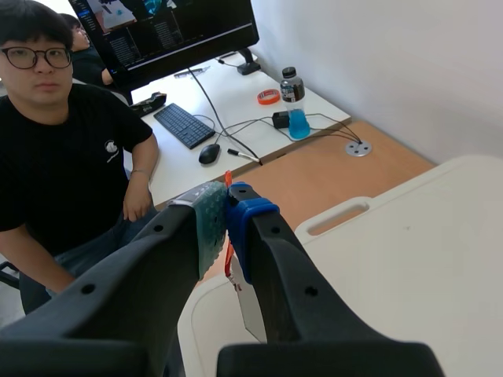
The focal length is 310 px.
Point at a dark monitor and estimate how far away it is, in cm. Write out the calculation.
Location: (145, 39)
Endpoints: (93, 45), (251, 45)
Size in the image = 251 - 93 = 158 px
Actual size ≈ 59.9 cm
Depth = focal length * actual size / size in the image = 310 * 59.9 / 158 = 117.5 cm
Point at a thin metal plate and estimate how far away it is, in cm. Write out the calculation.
Location: (355, 149)
Endpoints: (345, 151), (371, 146)
Size in the image = sqrt((371 - 345)^2 + (151 - 146)^2) = 26 px
Actual size ≈ 7.4 cm
Depth = focal length * actual size / size in the image = 310 * 7.4 / 26 = 88.2 cm
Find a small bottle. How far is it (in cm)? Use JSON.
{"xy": [292, 86], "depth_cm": 88.2}
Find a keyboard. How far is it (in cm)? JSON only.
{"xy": [187, 129], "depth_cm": 120.5}
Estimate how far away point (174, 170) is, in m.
1.045
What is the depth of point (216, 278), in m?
0.438
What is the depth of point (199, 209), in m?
0.107
